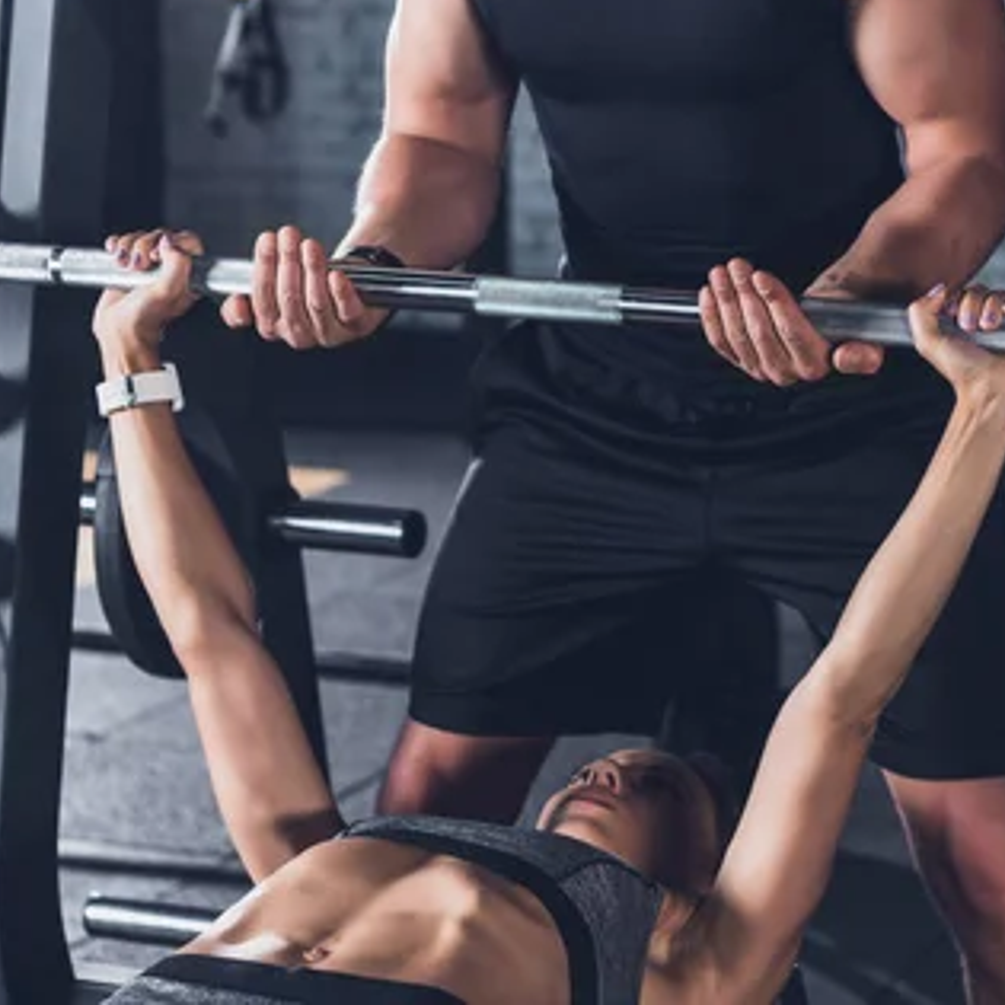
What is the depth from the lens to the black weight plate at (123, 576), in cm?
242.4
